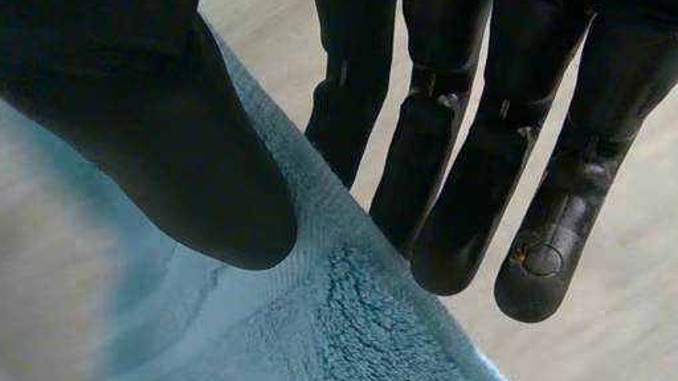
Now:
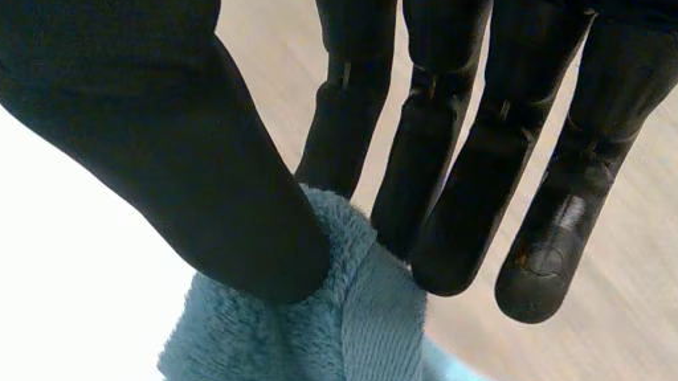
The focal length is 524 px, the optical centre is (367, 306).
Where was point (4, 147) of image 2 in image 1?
out of view
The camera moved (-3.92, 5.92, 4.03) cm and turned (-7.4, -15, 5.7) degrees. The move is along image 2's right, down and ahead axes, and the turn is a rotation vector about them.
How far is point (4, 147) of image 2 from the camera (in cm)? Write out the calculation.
In image 1: out of view, so can't triangulate
Depth ≈ 48.9 cm
